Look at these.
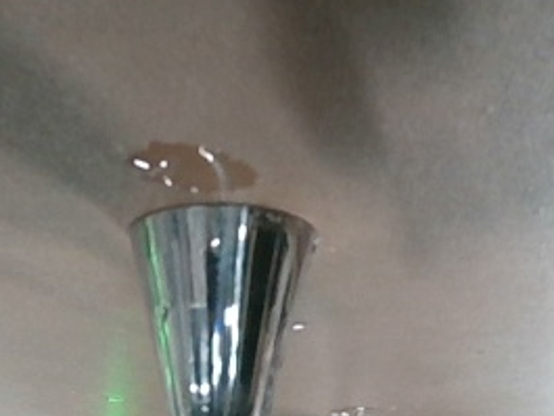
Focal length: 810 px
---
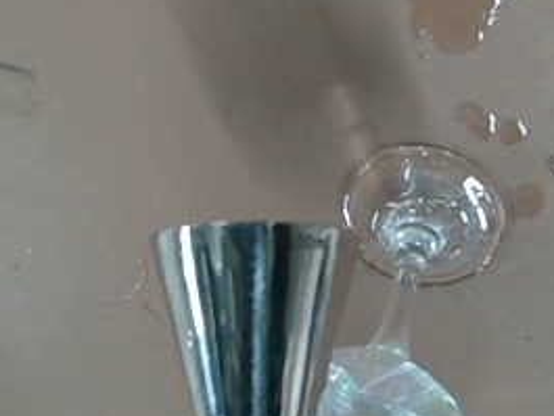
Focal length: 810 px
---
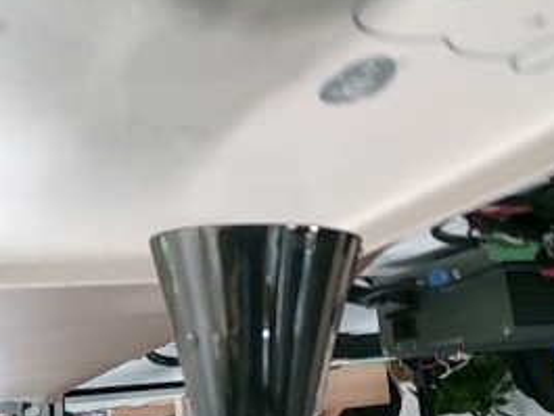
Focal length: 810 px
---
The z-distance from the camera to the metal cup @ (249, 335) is fourteen centimetres.
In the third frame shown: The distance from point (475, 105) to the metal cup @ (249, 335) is eleven centimetres.
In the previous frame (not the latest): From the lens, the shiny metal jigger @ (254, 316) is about fifteen centimetres away.
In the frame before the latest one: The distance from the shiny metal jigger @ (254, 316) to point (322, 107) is nineteen centimetres.
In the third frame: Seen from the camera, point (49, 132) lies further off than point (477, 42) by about three centimetres.
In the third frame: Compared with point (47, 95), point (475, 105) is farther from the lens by three centimetres.
